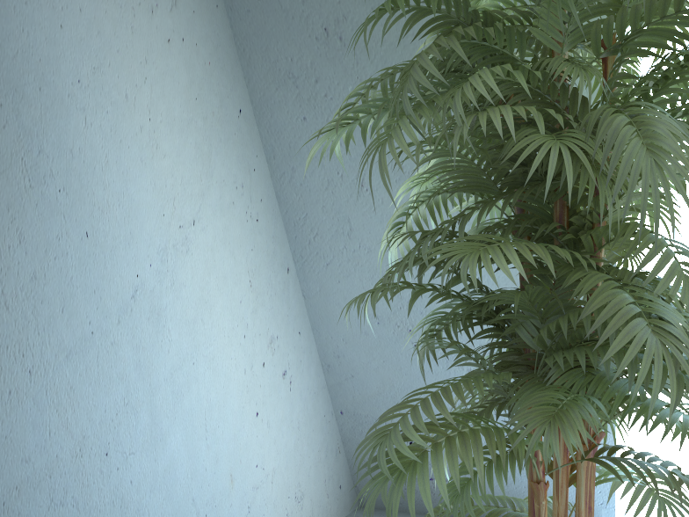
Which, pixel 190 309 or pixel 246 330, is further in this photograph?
pixel 246 330

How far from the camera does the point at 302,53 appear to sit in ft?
7.83

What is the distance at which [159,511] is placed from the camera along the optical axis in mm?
2042

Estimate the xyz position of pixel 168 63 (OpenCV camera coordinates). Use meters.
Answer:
(-0.47, -0.51, 2.09)

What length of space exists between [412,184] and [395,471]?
2.69 ft

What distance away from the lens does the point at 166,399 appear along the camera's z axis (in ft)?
6.81

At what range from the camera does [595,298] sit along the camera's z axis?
1126 millimetres

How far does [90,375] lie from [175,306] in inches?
14.9

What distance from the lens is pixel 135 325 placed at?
6.40 ft

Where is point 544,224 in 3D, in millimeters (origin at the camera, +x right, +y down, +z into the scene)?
(362, -61, 1409)

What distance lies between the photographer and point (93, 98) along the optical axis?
5.92ft

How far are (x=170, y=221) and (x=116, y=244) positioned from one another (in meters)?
0.24

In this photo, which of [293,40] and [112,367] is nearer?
[112,367]

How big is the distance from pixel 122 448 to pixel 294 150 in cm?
114

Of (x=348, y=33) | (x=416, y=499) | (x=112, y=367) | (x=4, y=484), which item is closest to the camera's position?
(x=4, y=484)

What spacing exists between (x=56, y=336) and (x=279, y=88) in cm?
114

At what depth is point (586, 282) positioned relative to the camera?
1.17m

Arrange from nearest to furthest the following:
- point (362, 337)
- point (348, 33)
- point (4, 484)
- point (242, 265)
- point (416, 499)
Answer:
point (4, 484) < point (348, 33) < point (242, 265) < point (362, 337) < point (416, 499)

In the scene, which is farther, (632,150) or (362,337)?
(362,337)

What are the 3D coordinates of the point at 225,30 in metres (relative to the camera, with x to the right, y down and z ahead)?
(-0.36, -0.69, 2.38)

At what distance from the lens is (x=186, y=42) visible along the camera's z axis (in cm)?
218

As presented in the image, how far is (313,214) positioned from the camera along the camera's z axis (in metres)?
2.71

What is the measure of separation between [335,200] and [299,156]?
19cm
